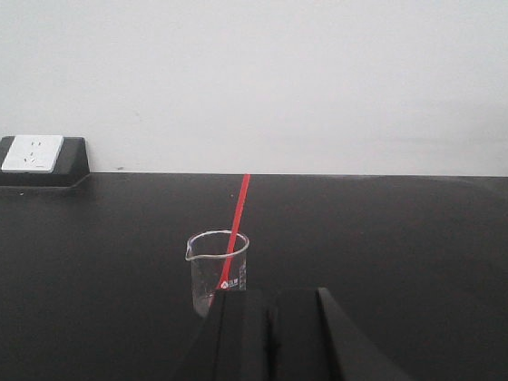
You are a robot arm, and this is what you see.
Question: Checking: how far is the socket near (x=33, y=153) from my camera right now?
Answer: 79.7 cm

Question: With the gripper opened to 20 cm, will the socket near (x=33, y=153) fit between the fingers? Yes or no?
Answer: yes

